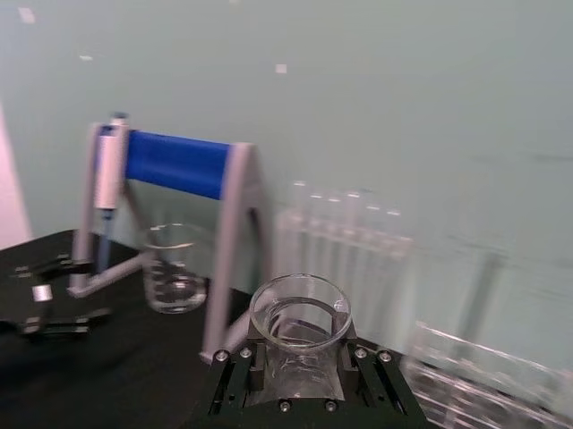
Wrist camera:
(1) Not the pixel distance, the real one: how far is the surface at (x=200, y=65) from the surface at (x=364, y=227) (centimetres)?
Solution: 33.3
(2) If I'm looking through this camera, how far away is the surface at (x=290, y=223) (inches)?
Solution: 17.2
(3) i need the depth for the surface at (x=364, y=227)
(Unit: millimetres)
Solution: 404
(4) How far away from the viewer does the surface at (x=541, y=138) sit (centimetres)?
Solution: 33.1
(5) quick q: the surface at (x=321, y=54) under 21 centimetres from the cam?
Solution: no
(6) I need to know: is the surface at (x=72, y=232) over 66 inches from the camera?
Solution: no
